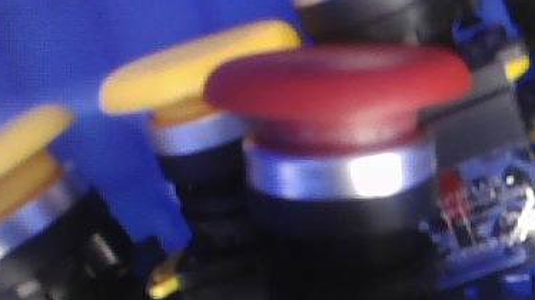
camera to the yellow button seen at (168,77) distance pls
Answer: 0.112 m
What is the longest dimension of the red button seen at (324,99)?
Answer: 0.033 m
Looking at the picture, what's the actual width of the red button seen at (324,99)?
Answer: 0.014 m
Kindly provide the distance between the red button seen at (324,99) and the yellow button seen at (168,77).
Answer: 0.036 m
